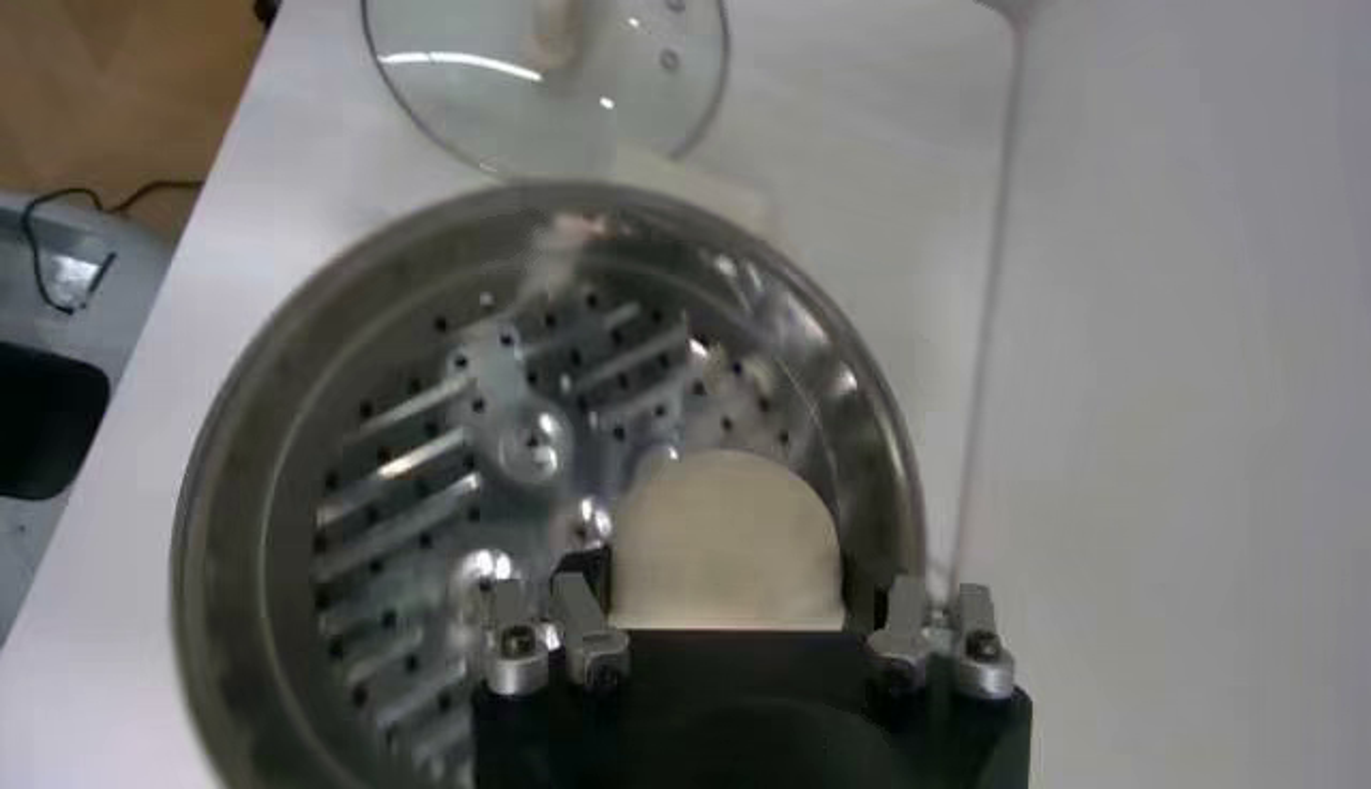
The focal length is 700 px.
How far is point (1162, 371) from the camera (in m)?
0.41
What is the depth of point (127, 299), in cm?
90.5
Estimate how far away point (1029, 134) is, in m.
0.62
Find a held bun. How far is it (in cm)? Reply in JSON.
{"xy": [727, 537], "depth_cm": 21.2}
